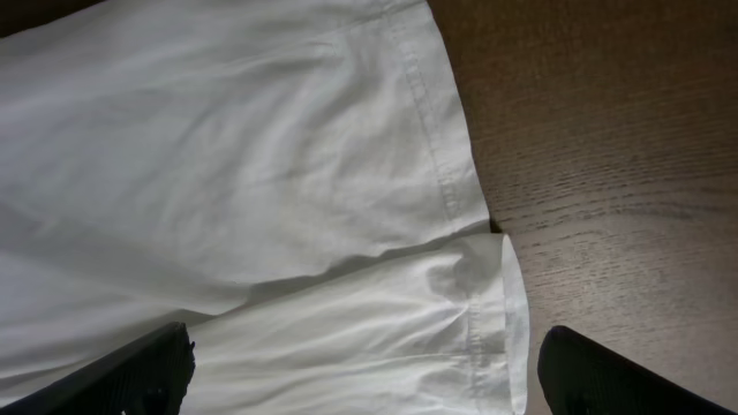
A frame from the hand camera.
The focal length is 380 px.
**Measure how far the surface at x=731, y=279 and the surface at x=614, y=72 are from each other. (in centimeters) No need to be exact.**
15 cm

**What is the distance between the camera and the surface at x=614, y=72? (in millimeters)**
176 mm

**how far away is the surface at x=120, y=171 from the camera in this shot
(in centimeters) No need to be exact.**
20 cm

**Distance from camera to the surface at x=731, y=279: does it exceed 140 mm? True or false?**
True

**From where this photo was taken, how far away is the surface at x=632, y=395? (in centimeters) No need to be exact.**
6 cm

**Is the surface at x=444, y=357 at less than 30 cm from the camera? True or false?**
True

